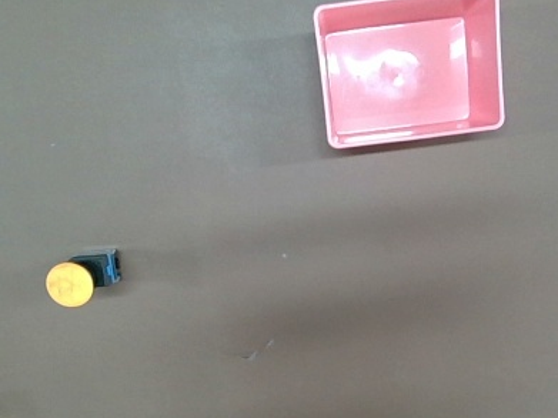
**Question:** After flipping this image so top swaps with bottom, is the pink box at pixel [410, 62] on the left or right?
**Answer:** right

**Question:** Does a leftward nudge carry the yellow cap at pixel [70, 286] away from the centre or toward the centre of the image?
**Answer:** away from the centre

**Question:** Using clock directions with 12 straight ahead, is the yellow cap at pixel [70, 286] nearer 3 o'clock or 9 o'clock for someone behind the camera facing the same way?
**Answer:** 9 o'clock

